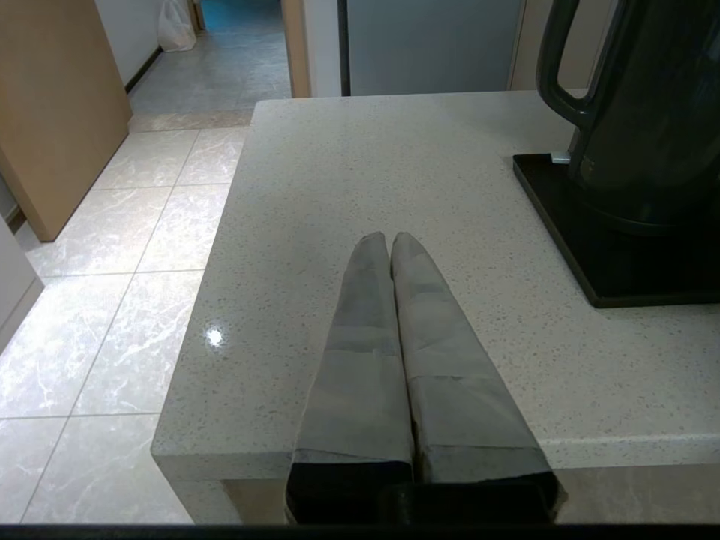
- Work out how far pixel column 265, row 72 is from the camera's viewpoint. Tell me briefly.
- 387 centimetres.
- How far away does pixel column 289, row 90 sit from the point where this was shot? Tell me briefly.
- Looks like 353 centimetres.
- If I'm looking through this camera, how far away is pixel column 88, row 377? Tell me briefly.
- Pixel column 88, row 377 sits about 152 centimetres away.
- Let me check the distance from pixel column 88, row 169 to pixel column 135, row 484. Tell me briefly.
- Just about 178 centimetres.
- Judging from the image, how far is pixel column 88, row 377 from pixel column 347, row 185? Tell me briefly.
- My estimate is 132 centimetres.
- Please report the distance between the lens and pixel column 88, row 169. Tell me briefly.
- The camera is 244 centimetres from pixel column 88, row 169.
